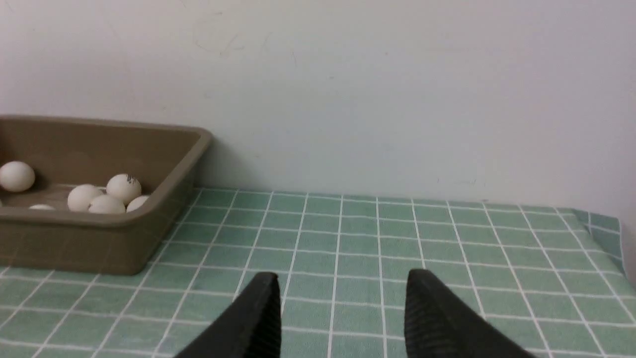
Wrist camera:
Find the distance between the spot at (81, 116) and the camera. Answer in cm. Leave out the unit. 59.3
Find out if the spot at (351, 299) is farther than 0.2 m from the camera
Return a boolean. True
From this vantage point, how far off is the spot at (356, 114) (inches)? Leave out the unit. 22.8
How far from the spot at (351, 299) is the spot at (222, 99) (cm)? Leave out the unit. 30.1
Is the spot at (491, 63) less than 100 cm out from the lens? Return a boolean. True
